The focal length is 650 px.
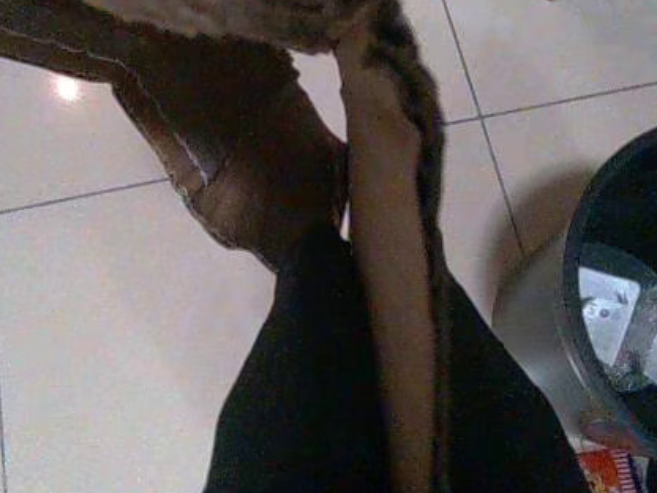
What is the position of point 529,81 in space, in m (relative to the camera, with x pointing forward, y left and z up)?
(0.705, -0.223, 0.184)

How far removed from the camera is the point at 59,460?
0.612 m

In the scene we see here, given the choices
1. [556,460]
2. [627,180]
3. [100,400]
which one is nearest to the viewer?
[556,460]

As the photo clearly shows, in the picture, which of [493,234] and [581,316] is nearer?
[581,316]

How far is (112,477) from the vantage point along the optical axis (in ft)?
2.002

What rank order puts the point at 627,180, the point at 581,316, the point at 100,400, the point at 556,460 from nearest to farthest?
the point at 556,460 < the point at 581,316 < the point at 627,180 < the point at 100,400

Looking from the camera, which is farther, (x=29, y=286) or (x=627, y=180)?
(x=29, y=286)

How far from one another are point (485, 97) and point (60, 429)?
0.557 metres

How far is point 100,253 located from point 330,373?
0.636 meters

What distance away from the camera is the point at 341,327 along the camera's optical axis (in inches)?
2.71

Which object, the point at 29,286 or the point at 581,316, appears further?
the point at 29,286

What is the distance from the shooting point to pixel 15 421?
61.9cm

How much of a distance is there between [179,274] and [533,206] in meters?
0.373

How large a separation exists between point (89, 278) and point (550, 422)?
639mm

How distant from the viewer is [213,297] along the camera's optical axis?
0.646 meters

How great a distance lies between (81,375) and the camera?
62.9 cm

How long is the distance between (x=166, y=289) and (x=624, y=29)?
58.5cm

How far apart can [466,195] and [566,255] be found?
0.265 metres

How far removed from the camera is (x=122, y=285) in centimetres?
64.8

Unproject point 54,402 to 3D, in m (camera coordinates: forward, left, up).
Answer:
(0.623, 0.268, -0.152)

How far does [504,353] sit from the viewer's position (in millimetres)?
71

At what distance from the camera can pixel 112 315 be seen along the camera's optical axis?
0.641 metres

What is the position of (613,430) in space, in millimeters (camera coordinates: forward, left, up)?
(451, -195, -126)
